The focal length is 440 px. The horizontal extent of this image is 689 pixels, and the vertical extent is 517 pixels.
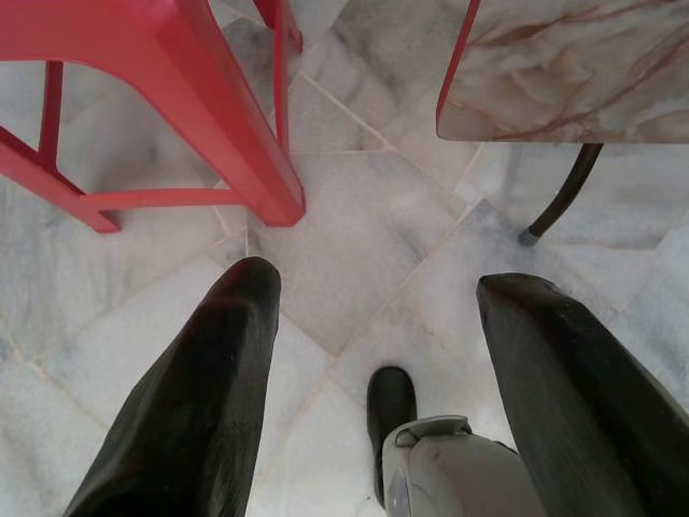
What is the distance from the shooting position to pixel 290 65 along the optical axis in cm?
71.6

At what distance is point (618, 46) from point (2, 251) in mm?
826

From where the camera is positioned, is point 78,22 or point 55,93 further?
point 55,93

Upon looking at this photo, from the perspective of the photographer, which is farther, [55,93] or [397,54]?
[397,54]

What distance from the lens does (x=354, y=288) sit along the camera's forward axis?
655 millimetres

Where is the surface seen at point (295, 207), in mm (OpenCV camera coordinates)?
(-75, -74, 629)

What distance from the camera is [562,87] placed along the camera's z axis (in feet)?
1.07

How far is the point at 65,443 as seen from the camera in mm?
636

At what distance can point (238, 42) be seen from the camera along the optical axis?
28.08 inches

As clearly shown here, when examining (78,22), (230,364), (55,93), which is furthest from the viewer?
(55,93)

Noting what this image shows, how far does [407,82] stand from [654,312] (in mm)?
512

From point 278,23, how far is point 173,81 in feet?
1.20

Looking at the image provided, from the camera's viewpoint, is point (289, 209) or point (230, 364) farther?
point (289, 209)

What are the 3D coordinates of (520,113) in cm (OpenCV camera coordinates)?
(14.5, -12.2, 36.5)

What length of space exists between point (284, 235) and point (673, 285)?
58.8cm

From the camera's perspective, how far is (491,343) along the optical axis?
0.10 meters

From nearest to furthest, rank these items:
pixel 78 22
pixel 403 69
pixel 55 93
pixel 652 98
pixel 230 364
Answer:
1. pixel 230 364
2. pixel 78 22
3. pixel 652 98
4. pixel 55 93
5. pixel 403 69

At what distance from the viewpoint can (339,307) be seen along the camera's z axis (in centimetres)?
65.1

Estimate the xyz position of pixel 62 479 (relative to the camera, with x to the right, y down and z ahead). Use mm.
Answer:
(-411, 319, 629)

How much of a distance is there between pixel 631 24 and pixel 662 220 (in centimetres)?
51.8

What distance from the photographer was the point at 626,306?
2.115ft

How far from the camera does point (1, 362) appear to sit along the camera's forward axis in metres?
0.66

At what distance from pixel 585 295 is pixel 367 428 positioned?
375 mm
